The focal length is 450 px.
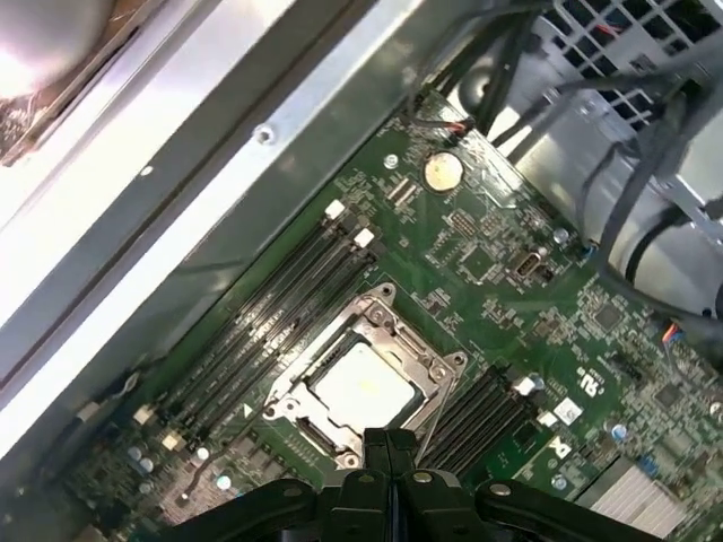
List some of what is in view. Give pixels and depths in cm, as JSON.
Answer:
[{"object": "case wall", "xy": [205, 192], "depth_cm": 9.5}]

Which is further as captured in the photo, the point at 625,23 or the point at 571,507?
the point at 625,23

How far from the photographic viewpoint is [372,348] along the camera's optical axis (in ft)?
0.805

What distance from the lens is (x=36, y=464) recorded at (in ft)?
0.645

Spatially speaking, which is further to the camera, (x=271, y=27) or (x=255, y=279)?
(x=255, y=279)

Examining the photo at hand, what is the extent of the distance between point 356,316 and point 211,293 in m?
0.077

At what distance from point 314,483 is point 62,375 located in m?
0.191

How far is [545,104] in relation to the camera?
0.839ft

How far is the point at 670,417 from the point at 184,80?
346 millimetres

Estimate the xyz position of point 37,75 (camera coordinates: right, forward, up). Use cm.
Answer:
(-18.2, 25.0, 11.5)

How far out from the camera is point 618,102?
0.791ft

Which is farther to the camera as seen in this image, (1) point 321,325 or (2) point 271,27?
(1) point 321,325

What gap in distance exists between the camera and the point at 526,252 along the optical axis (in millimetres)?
245

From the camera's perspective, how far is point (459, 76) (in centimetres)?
25.5

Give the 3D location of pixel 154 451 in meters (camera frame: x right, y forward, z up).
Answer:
(-0.118, 0.256, -0.100)

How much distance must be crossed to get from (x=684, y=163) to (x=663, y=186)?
1.3cm

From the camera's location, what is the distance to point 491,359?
0.253 metres

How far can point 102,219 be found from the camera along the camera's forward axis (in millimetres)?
94
